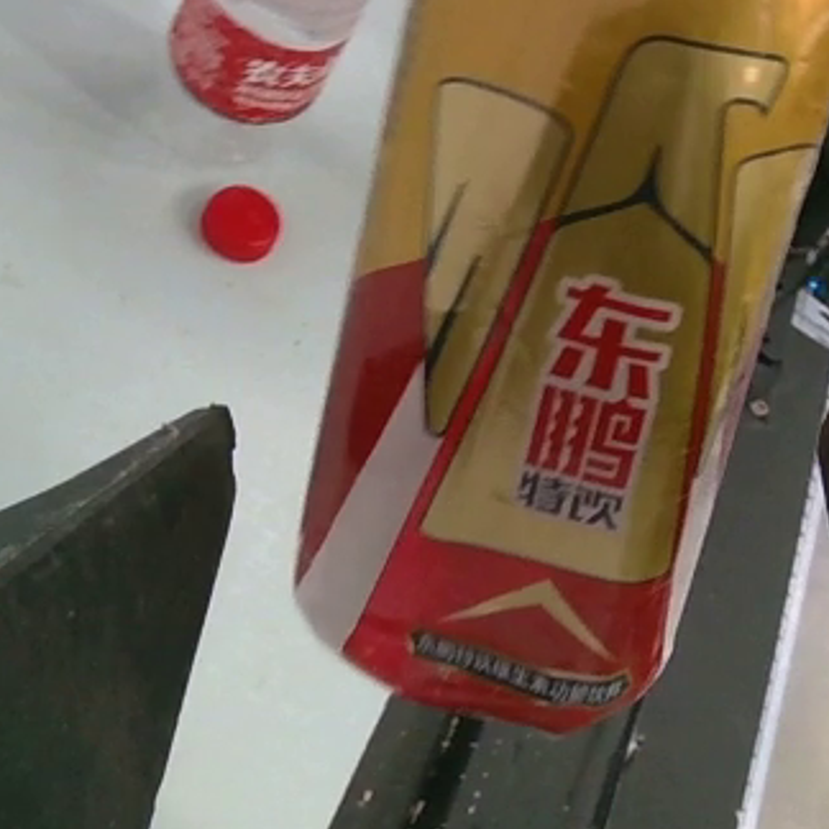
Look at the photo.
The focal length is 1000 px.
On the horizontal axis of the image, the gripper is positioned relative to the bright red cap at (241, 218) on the right.
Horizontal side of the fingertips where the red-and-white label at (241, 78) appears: left
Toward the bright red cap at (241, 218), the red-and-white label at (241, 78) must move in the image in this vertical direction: down.
